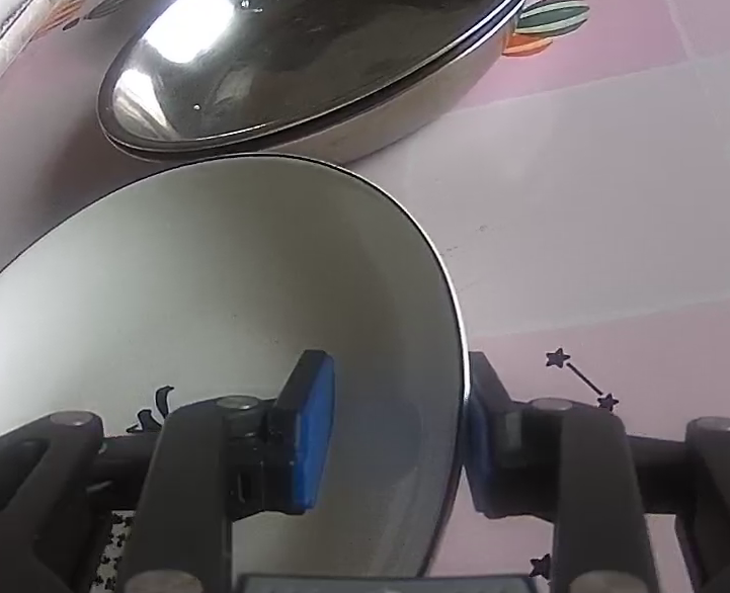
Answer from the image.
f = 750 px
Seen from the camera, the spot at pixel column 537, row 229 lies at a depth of 21.2 centimeters.
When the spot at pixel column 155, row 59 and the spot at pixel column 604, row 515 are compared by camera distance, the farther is the spot at pixel column 155, row 59.
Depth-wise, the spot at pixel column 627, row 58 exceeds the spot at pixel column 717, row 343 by 7.9 centimeters.
